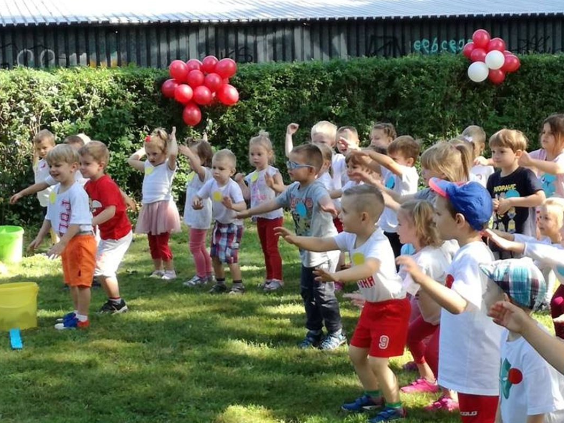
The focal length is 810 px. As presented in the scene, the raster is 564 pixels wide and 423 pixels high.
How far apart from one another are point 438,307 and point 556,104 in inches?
409

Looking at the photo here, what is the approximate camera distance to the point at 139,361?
6.54 m

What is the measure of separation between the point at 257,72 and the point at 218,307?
5911mm

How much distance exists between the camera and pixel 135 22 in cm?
1560

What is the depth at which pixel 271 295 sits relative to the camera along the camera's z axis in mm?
8453

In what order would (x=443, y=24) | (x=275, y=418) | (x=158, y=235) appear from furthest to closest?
(x=443, y=24)
(x=158, y=235)
(x=275, y=418)

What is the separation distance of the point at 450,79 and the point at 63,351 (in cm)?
938

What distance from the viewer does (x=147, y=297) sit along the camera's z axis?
8551 mm

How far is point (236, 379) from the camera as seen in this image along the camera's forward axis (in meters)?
6.12

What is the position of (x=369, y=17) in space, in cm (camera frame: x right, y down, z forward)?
(186, -412, 1712)

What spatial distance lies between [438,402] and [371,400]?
44 cm

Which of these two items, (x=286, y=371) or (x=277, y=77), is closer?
(x=286, y=371)

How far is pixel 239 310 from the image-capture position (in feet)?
26.0

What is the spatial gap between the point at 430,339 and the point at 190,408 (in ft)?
5.66

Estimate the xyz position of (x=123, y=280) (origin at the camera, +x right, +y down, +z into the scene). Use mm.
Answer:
(-1835, 797, 9337)

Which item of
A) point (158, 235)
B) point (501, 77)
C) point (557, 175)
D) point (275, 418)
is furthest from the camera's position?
point (501, 77)

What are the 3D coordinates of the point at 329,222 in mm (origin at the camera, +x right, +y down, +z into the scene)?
(402, 90, 6817)

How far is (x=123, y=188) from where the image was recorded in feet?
40.6

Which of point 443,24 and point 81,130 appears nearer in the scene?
point 81,130

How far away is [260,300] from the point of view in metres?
8.30

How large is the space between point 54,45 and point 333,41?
577 centimetres

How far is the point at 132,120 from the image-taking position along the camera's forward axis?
1235 cm

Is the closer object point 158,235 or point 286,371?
point 286,371
